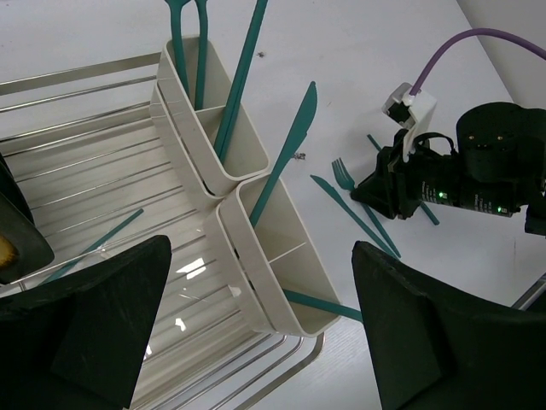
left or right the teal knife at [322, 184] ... Right.
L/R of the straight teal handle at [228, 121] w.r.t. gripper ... Left.
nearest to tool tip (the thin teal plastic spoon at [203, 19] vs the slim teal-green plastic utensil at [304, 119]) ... The slim teal-green plastic utensil.
